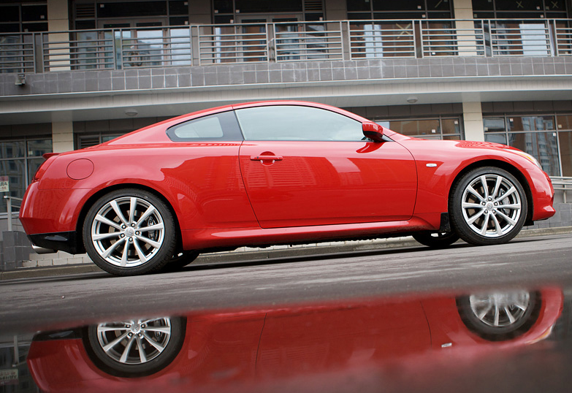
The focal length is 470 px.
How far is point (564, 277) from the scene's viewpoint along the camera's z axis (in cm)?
154

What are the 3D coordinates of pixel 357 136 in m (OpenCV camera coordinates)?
(0.56, -0.46, 3.67)

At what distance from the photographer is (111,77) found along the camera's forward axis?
13.0 meters

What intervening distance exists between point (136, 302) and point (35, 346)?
650 millimetres

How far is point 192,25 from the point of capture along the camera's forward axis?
39.8 ft

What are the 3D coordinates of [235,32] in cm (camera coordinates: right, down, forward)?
(-166, -541, 1559)

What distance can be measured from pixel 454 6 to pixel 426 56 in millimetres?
4159

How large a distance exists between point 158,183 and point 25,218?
1.00 meters

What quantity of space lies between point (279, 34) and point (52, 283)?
12830 millimetres

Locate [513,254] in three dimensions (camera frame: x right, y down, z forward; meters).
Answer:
(1.18, 0.30, 2.45)

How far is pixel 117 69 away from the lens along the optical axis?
43.2 ft

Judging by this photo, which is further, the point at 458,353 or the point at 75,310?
the point at 75,310

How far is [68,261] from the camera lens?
8.95 m

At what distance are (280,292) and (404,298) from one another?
46 centimetres

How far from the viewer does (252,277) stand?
2.20 m

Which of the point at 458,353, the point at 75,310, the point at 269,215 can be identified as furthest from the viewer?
the point at 269,215

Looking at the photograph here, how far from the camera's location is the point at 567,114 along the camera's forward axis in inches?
624

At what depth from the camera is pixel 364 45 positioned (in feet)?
52.9

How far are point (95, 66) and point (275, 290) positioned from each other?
50.8 feet

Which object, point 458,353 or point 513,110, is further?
point 513,110

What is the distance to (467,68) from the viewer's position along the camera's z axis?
1350 centimetres

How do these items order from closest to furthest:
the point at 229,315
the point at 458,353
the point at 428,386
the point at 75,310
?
the point at 428,386 → the point at 458,353 → the point at 229,315 → the point at 75,310

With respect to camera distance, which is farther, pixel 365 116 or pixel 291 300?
pixel 365 116
